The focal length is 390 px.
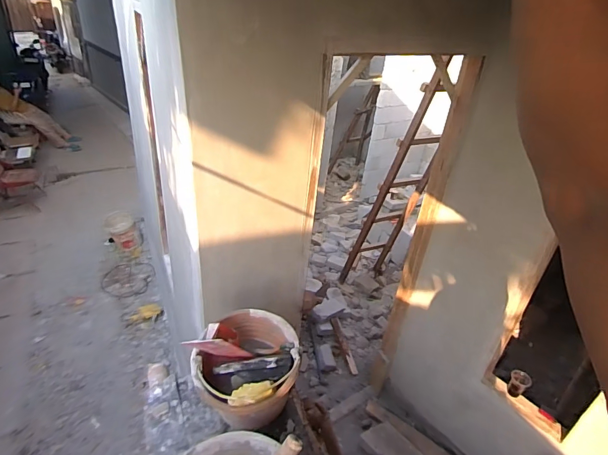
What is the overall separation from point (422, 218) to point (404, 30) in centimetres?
97.7

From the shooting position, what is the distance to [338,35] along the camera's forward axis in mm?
1098

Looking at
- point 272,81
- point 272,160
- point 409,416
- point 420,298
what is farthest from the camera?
point 409,416

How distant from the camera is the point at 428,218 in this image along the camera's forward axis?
190.9 cm

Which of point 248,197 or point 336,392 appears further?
point 336,392

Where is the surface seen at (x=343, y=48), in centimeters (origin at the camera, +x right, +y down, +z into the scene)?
(11.4, -52.5, 112.6)

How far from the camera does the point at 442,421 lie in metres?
2.177

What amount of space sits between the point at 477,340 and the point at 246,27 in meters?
1.745

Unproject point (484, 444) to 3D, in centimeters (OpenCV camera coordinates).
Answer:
(94.3, 113.5, 201.2)

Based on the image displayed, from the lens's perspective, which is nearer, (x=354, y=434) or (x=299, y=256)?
(x=299, y=256)

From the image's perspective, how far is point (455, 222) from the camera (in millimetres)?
1811

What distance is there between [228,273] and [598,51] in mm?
1109

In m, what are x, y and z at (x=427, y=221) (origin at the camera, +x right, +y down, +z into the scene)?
(0.614, -0.029, 1.914)

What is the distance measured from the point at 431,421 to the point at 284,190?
1.791 m

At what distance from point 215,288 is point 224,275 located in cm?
5.1

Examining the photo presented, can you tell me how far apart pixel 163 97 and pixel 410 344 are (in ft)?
6.031

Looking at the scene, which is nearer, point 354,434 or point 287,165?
point 287,165

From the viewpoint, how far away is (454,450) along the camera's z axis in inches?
84.68

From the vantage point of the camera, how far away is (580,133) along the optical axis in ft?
0.782

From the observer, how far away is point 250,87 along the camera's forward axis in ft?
3.332

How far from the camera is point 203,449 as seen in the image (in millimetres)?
746

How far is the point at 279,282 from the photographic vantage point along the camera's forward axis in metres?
1.381

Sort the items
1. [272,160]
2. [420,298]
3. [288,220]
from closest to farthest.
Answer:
[272,160] < [288,220] < [420,298]
